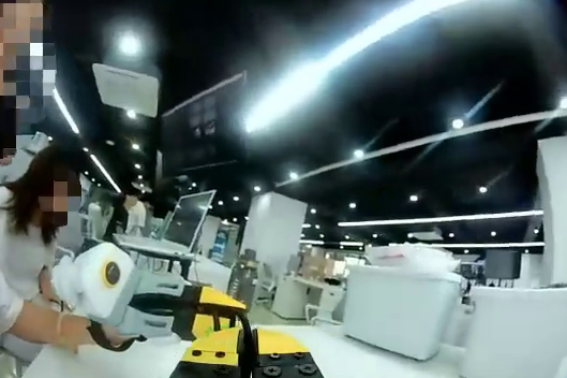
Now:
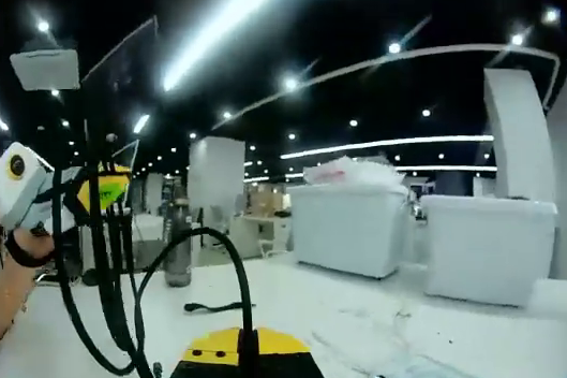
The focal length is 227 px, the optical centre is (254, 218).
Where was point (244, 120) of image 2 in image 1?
[309, 183]
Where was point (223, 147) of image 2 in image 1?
[285, 206]
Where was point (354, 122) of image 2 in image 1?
[414, 198]
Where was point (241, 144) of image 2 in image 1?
[303, 205]
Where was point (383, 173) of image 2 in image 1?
[439, 259]
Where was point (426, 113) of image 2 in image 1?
[482, 189]
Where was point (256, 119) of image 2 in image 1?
[321, 184]
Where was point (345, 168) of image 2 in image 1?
[405, 251]
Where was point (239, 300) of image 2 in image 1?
hidden
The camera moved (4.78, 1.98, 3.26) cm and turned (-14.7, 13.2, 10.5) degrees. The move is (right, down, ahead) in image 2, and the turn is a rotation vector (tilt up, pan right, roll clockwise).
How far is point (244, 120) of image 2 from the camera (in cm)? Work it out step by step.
In image 1: (309, 183)
Lens distortion: too large to triangulate
Estimated depth ≈ 477.3 cm
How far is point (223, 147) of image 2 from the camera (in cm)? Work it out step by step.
In image 1: (285, 206)
Lens distortion: small
Corrected for the turn = (285, 206) rotated by (14.7, -13.2, -10.5) degrees = (224, 145)
Parallax in y = 145 − 147 = -2 px, too small to triangulate
Estimated depth ≈ 533.8 cm
